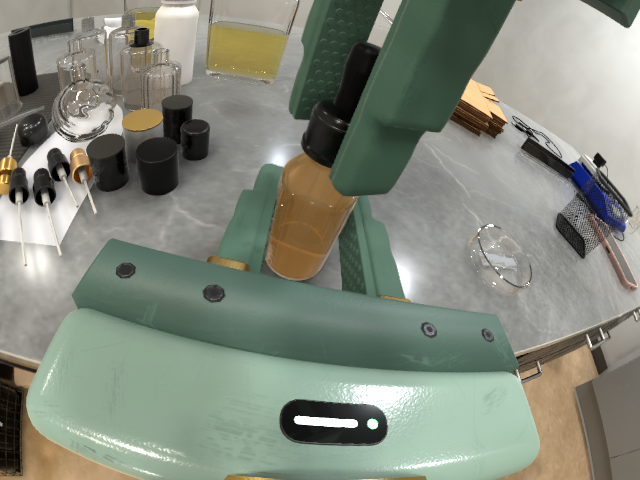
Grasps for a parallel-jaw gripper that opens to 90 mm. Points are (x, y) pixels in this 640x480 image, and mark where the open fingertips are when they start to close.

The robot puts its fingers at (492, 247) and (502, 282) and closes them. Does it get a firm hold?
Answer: No

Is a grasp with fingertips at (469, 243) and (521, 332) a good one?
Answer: No

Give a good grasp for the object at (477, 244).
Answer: [[464, 225], [526, 303]]

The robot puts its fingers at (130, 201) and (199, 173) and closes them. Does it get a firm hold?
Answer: Yes

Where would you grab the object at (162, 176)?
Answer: [[139, 196], [185, 161]]

